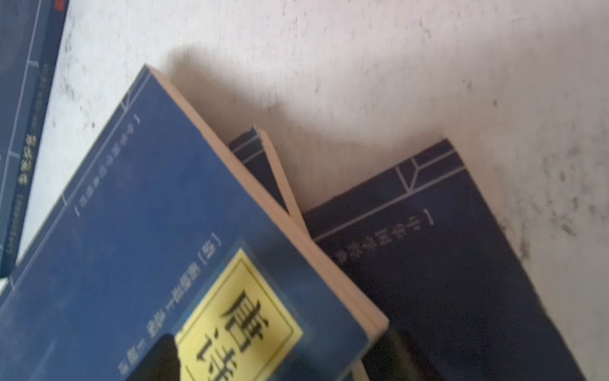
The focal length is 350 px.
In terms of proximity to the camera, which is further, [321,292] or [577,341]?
[577,341]

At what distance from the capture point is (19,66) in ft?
0.625

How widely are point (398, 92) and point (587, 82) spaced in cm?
5.4

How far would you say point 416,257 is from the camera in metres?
0.120

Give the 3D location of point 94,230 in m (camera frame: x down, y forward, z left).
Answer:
(0.015, 0.140, 0.087)

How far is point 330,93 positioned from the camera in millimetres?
136

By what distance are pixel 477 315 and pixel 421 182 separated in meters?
0.040

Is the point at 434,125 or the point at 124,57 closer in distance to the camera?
the point at 434,125

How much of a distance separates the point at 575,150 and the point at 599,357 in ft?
0.181

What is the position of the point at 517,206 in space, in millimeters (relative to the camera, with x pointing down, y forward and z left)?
(4, 117, -66)

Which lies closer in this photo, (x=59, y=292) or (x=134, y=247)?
(x=134, y=247)

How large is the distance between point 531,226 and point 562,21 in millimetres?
60

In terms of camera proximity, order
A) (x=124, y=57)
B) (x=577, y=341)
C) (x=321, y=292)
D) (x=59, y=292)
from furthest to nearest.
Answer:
1. (x=124, y=57)
2. (x=59, y=292)
3. (x=577, y=341)
4. (x=321, y=292)

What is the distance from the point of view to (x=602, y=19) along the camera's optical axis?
0.109 metres

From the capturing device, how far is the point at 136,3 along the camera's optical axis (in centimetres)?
17.0

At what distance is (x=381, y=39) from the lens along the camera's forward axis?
0.424ft

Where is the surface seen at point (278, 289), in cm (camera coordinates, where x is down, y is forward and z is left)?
(2.5, 9.8, 0.7)

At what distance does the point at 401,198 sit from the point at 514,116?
0.139 feet

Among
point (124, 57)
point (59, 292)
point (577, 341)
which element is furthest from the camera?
point (124, 57)

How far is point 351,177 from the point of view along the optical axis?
0.438 ft

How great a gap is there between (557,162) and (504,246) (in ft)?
0.095

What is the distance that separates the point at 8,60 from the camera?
0.634 ft

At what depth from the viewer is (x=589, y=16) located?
0.360 ft
